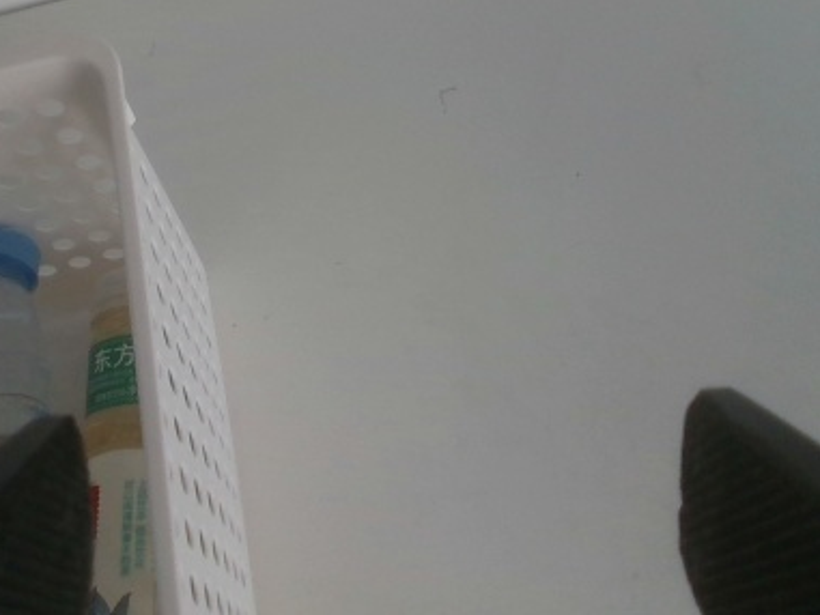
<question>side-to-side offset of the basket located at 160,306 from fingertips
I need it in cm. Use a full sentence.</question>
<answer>With respect to the gripper tips, the lateral displacement of the basket located at 160,306 is 6.3 centimetres to the left.</answer>
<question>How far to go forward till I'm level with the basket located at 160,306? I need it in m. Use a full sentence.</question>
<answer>The basket located at 160,306 lies ahead of the gripper tips, along the gripper axis, by 0.158 metres.</answer>
